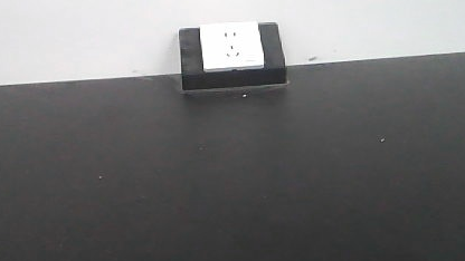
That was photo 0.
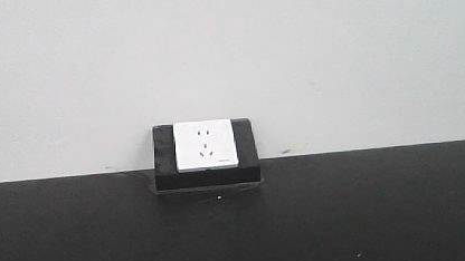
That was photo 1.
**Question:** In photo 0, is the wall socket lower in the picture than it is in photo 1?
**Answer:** No.

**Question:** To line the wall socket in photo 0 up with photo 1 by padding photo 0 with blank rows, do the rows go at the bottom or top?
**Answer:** Top.

